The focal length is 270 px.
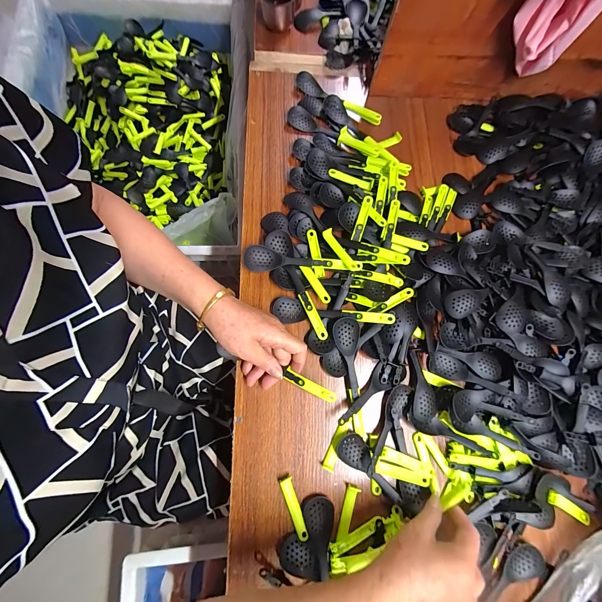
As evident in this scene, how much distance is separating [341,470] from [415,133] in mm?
576

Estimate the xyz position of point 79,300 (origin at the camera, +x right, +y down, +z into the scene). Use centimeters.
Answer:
(-18.8, 0.0, 23.3)

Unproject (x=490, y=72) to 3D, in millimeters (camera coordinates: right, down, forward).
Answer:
(351, -423, 507)

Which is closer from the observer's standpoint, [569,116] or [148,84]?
[569,116]

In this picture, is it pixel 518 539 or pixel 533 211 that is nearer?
pixel 518 539

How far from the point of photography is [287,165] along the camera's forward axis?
0.483 m

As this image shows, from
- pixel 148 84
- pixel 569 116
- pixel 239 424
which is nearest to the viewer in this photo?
pixel 239 424

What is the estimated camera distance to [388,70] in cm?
49.5

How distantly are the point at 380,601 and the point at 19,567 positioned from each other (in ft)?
0.964

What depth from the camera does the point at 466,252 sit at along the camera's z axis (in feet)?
1.466

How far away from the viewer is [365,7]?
553 mm

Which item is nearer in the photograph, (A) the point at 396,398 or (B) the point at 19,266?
(B) the point at 19,266

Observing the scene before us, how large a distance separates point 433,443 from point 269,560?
10.47 inches

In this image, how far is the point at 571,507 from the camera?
38.1 centimetres

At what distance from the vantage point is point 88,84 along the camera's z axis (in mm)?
843

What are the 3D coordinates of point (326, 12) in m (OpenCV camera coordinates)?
(0.051, -0.575, 0.547)

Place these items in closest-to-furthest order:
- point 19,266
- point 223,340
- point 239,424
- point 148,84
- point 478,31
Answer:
1. point 19,266
2. point 223,340
3. point 239,424
4. point 478,31
5. point 148,84

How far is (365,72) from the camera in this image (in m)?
0.545

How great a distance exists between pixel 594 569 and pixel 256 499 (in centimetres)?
43.0

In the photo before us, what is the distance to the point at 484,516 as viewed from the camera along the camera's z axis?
1.188 feet

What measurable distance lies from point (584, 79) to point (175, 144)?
3.146 ft

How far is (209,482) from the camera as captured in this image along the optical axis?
42.0 cm

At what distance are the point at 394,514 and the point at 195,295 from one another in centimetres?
38.6
